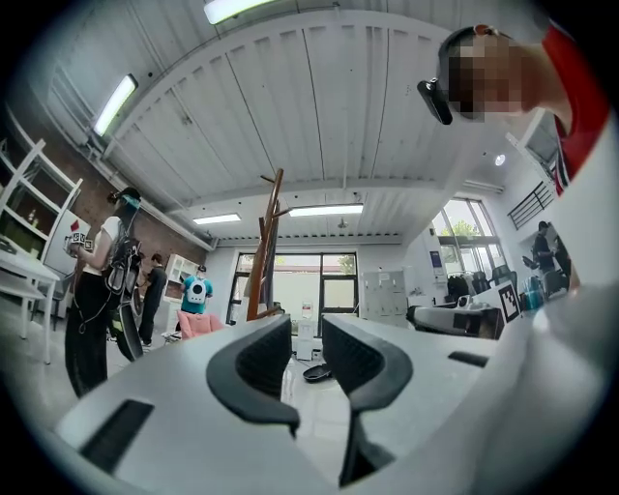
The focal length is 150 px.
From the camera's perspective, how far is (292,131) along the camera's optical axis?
1362mm

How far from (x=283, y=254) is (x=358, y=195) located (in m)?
2.445

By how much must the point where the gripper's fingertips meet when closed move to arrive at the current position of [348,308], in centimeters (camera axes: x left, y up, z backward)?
(-91.3, -143.6, -313.2)

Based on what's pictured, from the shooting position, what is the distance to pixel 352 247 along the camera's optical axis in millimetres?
3588

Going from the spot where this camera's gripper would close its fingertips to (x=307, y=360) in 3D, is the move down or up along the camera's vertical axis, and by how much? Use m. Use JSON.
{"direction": "down", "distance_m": 2.133}

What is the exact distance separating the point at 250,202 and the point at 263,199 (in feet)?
0.960

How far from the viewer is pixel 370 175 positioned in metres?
1.876

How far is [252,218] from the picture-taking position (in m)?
2.994

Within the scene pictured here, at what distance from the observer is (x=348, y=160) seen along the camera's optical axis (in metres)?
1.693

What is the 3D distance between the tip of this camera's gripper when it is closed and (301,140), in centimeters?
187.1

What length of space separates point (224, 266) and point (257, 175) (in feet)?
9.233

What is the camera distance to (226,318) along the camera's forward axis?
3.151 m

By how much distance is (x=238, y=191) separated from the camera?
2.189m

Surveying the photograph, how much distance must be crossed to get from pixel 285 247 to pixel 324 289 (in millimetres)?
1435

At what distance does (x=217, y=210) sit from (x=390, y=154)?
3181 mm

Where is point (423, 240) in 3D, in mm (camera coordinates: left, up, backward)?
(-3056, 161, -3363)

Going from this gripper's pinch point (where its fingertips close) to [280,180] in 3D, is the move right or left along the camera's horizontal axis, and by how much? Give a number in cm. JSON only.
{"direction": "left", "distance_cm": 14.8}

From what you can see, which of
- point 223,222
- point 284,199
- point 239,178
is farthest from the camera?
point 223,222

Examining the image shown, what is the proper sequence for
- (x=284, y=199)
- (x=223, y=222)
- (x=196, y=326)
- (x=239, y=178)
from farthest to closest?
(x=223, y=222) > (x=284, y=199) > (x=239, y=178) > (x=196, y=326)

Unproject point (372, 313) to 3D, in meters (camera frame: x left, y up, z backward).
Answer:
(-1.186, -1.274, -2.481)

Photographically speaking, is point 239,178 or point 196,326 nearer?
point 196,326

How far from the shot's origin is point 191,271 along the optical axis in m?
3.083

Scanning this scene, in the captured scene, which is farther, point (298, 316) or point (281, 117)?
point (298, 316)

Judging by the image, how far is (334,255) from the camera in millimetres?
3735

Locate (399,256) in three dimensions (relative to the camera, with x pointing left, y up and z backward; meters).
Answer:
(-2.245, -0.262, -3.299)

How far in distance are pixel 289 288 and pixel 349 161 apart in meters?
2.960
